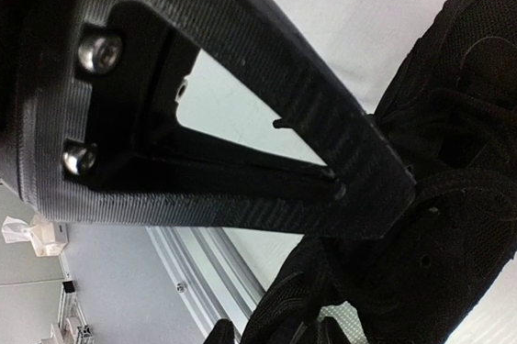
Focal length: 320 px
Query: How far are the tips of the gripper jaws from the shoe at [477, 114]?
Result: About 9.9 centimeters.
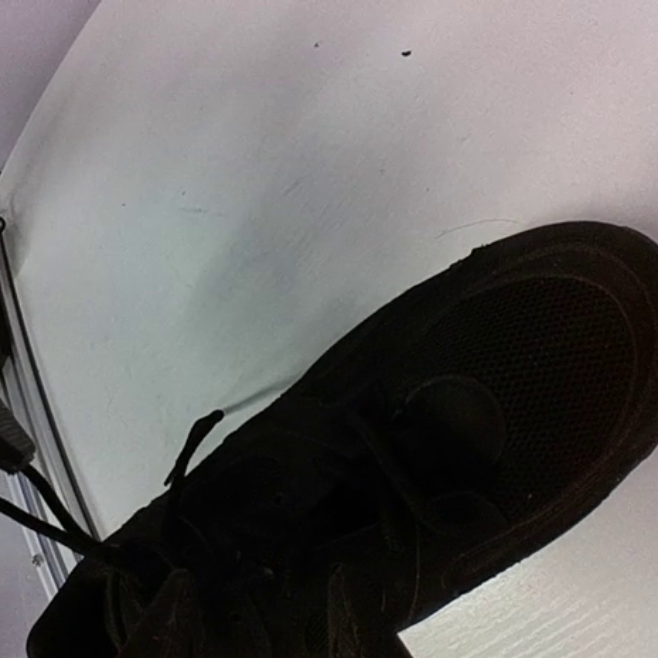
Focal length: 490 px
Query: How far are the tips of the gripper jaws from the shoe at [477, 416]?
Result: About 6.1 centimeters.
